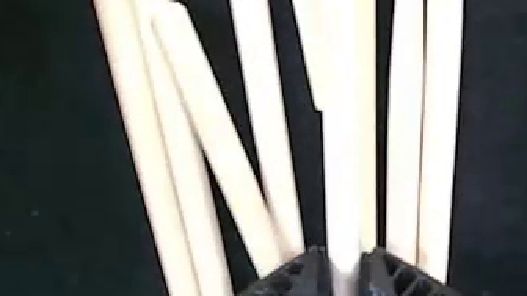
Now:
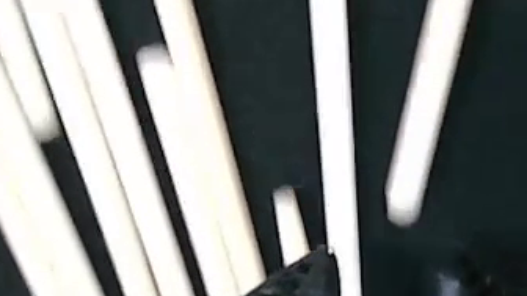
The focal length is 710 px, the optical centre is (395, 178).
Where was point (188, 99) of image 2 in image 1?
[347, 94]
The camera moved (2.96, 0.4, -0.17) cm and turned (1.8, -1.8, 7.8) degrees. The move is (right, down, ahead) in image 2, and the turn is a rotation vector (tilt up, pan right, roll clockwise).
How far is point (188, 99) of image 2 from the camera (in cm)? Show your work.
Same point in image 1: (347, 94)
Lens distortion: small
Without the rotation = (347, 94) rotated by (-1.8, 1.8, -7.8) degrees = (360, 122)
Disparity in x = 360 - 188 = 172 px
Pixels from centre = 360 - 395 = -35 px
Depth = (focal length * move right - pixels from centre * move ahead) / disparity = (710 * 2.96 - (-35) * (-0.17)) / 172 = (2101.6 - 5.95) / 172 = 2095.65 / 172 = 12.2 cm
